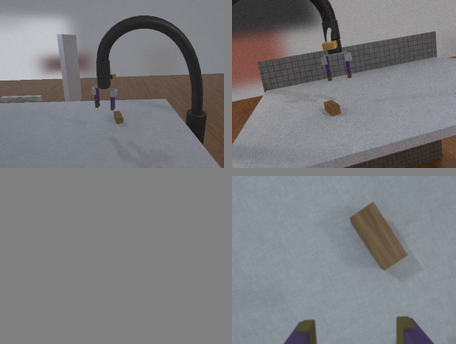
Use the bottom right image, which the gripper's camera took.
Q: So how far away from us is the block @ (378, 236) in this picture?
A: I'd estimate 175mm.
Q: If you measured straight from the spot at pixel (282, 268) to the block @ (378, 236) with a ruler, what would you get?
A: approx 139mm
Q: What's the distance from my viewpoint to the spot at pixel (450, 307)?
A: 201mm, roughly.
Q: Between the spot at pixel (350, 189) and the spot at pixel (391, 259), what's the distance?
A: About 109mm.
Q: Does the spot at pixel (373, 337) lie beyond 100mm of the camera? Answer yes or no.
A: Yes
